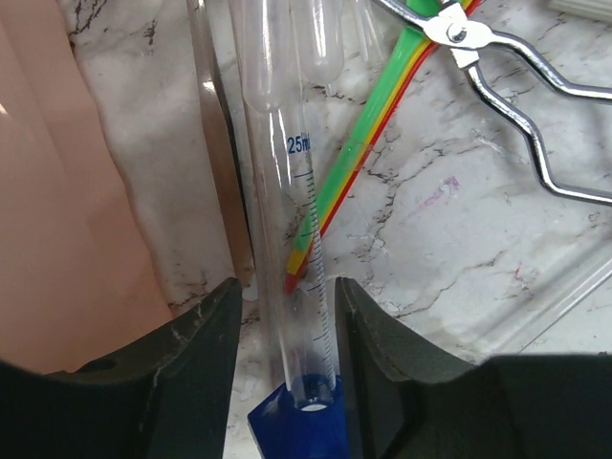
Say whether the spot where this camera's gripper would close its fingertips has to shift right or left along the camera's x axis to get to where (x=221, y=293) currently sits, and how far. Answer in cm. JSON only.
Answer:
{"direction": "left", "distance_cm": 2.0}

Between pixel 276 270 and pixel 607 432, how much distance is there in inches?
5.62

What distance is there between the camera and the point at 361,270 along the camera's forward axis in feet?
0.56

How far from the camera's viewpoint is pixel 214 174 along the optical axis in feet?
0.52

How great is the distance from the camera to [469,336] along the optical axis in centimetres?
17.6

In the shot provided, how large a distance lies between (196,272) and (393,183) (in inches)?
3.57

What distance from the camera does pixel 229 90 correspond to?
14.7 centimetres

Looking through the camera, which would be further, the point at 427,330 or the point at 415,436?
the point at 427,330

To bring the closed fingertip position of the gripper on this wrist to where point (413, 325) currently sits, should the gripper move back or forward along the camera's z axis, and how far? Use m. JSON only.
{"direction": "forward", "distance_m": 0.028}

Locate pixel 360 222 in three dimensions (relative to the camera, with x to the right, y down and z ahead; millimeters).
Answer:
(21, -3, 161)

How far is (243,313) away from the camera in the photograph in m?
0.18

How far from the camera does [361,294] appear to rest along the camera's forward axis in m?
0.12

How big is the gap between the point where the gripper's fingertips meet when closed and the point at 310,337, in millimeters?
35

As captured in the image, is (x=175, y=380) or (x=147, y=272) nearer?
(x=175, y=380)

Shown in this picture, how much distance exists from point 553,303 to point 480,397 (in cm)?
15.6

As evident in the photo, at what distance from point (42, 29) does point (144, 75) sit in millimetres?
33

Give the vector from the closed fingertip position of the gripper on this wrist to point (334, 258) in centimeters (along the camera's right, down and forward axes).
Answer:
(1.7, -0.9, 2.0)

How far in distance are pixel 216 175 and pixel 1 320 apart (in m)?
0.09

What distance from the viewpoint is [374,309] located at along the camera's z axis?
4.29 inches

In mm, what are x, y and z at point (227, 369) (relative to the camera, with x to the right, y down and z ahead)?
(-22, 39, 115)

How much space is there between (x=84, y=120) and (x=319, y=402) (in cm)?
13.7

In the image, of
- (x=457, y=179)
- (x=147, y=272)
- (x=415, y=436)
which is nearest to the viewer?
(x=415, y=436)

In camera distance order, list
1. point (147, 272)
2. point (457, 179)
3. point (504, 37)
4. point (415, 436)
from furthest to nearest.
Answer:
point (147, 272)
point (457, 179)
point (504, 37)
point (415, 436)

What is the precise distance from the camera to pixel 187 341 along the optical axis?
0.09 m

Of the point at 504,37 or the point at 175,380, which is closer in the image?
the point at 175,380

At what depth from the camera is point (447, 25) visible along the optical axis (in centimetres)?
12.4

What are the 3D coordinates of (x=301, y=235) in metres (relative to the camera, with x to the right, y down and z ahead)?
(-0.002, 0.002, 0.159)
